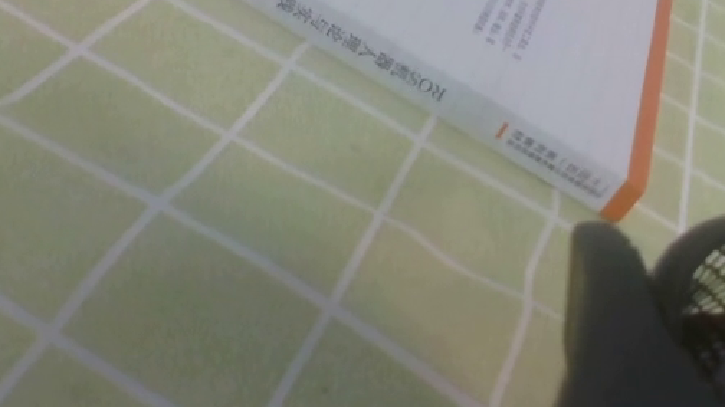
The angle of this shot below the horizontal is 43°.
